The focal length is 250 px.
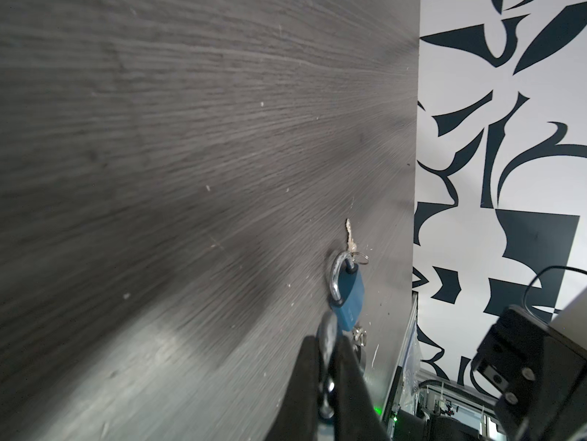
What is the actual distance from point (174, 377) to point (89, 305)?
45mm

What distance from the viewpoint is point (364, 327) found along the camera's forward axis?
0.305m

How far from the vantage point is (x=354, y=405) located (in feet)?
0.214

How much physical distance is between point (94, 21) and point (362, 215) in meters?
0.234

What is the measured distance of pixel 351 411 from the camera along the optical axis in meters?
0.064

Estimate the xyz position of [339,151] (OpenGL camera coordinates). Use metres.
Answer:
(0.039, 0.054, -0.200)

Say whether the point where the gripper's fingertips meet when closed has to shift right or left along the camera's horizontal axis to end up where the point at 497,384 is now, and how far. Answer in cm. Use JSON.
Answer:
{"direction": "right", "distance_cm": 14.5}

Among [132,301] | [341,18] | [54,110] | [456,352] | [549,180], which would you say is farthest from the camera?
[456,352]

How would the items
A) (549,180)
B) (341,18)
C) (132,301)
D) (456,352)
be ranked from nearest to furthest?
1. (132,301)
2. (341,18)
3. (549,180)
4. (456,352)

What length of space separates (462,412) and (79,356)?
0.926 m

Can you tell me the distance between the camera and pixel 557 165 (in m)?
0.396

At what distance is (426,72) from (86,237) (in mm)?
586

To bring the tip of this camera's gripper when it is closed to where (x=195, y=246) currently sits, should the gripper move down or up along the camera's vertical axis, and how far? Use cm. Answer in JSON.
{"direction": "up", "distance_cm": 3.8}

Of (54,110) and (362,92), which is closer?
(54,110)

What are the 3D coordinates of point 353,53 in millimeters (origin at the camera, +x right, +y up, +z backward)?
(53, 134, -203)

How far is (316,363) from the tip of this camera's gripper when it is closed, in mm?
19

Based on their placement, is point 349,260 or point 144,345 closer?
point 144,345

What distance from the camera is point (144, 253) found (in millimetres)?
92

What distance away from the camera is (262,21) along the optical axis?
12.0 cm

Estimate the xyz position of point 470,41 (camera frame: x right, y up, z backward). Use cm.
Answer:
(32.8, 31.1, -40.8)

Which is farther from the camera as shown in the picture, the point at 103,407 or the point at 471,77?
the point at 471,77

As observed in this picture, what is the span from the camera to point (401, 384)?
53.2 cm

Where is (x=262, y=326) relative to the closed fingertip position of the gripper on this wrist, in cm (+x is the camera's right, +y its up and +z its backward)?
(-2.8, -0.9, -5.0)

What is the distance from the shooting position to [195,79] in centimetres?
9.8

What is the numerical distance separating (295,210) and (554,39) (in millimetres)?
540

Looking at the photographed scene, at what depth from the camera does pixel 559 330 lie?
159 millimetres

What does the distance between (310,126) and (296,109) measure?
0.017 metres
